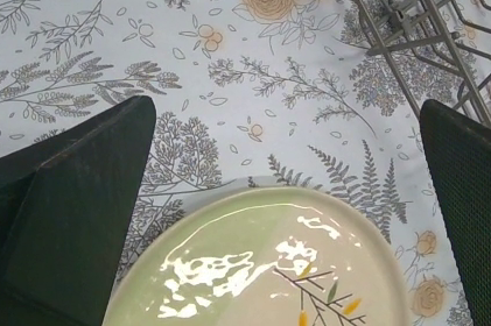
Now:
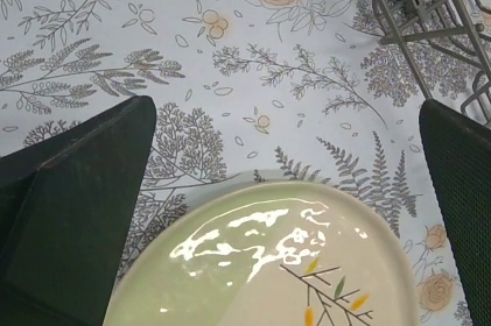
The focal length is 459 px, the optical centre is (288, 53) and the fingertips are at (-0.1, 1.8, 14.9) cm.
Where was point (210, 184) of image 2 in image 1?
[206, 190]
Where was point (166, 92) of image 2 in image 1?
[164, 102]
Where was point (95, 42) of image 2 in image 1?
[97, 55]
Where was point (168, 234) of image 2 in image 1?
[165, 238]
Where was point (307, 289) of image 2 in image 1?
[300, 293]
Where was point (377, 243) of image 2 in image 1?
[369, 248]
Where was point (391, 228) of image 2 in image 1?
[382, 234]
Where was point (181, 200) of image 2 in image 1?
[178, 206]
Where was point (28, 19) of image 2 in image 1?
[35, 33]
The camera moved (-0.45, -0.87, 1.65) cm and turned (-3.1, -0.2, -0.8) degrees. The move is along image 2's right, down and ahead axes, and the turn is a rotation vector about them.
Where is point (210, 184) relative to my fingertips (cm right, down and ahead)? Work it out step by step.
Match in image 1: (206, 190)
Lens distortion: small
With the camera's turn undone = (206, 190) rotated by (3.1, 0.2, 0.8) degrees = (207, 162)
Shift in y = 162 − 184 = -22 px
Pixels from centre = 162 − 53 = 109 px
Depth = (focal length × move down − pixels from centre × move ahead) / shift = (459 × (-0.87) − 109 × 1.65) / (-22) = (-399.33 − 179.85) / (-22) = -579.18 / (-22) = 26.3 cm
Right of the camera = (x − centre x) × depth / focal length = (210 − 288) × 26.3 / 459 = -4.5 cm
Down from the camera = (y − centre y) × depth / focal length = (184 − 53) × 26.3 / 459 = 7.5 cm
From the fingertips = (right, down, depth) − fingertips = (-4.5, 7.5, 26.3) − (-0.1, 1.8, 14.9) = (-4.4, 5.7, 11.4) cm
Between the fingers? no
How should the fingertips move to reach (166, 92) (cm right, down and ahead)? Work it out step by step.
Match in image 1: (164, 102)
Lens distortion: small
With the camera's turn undone = (164, 102) rotated by (3.1, 0.2, 0.8) degrees = (166, 75)
Shift in y = 75 − 92 = -17 px
Pixels from centre = 75 − 53 = 22 px
Depth = (focal length × move down − pixels from centre × move ahead) / shift = (459 × (-0.87) − 22 × 1.65) / (-17) = (-399.33 − 36.3) / (-17) = -435.63 / (-17) = 25.6 cm
Right of the camera = (x − centre x) × depth / focal length = (166 − 288) × 25.6 / 459 = -6.8 cm
Down from the camera = (y − centre y) × depth / focal length = (92 − 53) × 25.6 / 459 = 2.2 cm
From the fingertips = (right, down, depth) − fingertips = (-6.8, 2.2, 25.6) − (-0.1, 1.8, 14.9) = (-6.7, 0.4, 10.7) cm
Between the fingers? no
